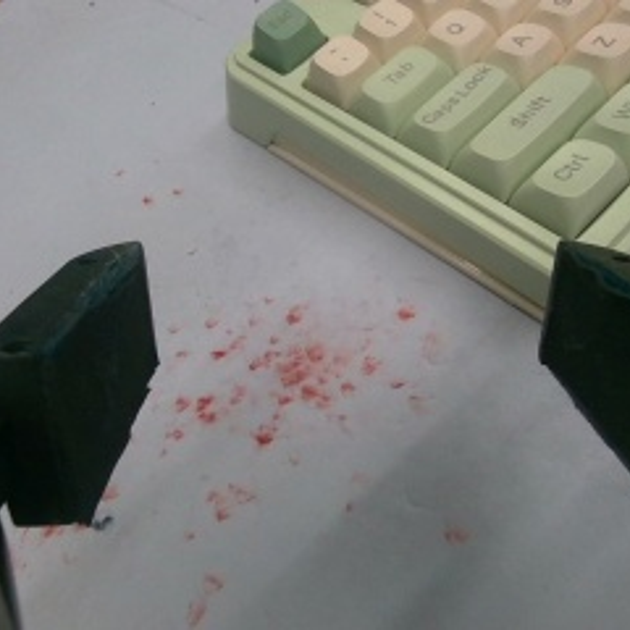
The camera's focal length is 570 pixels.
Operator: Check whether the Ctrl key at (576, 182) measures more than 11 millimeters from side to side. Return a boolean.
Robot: true
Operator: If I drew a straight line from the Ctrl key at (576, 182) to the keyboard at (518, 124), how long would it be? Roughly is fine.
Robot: 23 millimeters
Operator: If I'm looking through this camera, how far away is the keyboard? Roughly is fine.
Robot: 141 millimeters
